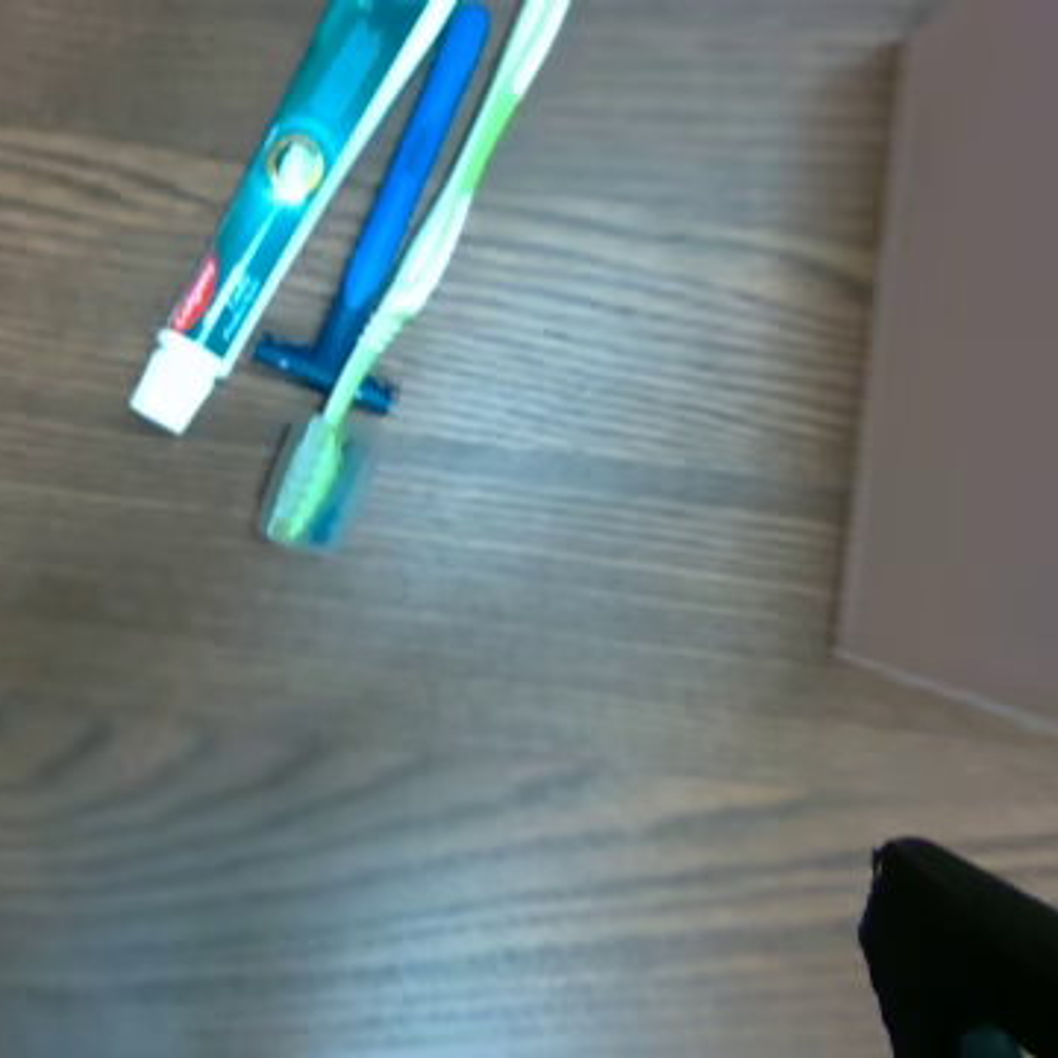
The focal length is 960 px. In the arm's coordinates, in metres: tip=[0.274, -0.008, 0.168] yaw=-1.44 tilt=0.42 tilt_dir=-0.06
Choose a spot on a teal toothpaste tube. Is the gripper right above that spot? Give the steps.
Teal toothpaste tube: at (374, 42)
Where the gripper would land: (349, 623)
Gap right in the image ≈ 0.005 m
Gap up in the image ≈ 0.158 m
Image right, in the arm's axes = (cos(yaw), sin(yaw)) = (cos(-1.44), sin(-1.44)) = (0.130, -0.991)
Image up, in the arm's axes = (-sin(yaw), cos(yaw)) = (0.991, 0.130)
Move = gap right × image right + gap up × image up = 0.005 × (0.130, -0.991) + 0.158 × (0.991, 0.130) = (0.157, 0.016) m
New position = tip + move = (0.274, -0.008) + (0.157, 0.016) = (0.431, 0.008) m
Distance to move = √(0.157² + 0.016²) = 0.158 m
Lined up (within 0.02 m)? 0.158 ≥ 0.02, so no
